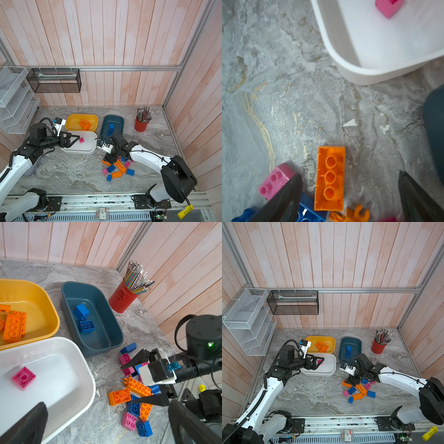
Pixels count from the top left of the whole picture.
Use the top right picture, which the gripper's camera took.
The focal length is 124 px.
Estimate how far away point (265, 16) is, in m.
0.199
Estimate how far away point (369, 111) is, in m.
0.177
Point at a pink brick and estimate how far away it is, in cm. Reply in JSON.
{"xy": [389, 7], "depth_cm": 18.0}
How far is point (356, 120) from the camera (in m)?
0.175
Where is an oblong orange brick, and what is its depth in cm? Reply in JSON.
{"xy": [330, 178], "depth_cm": 14.6}
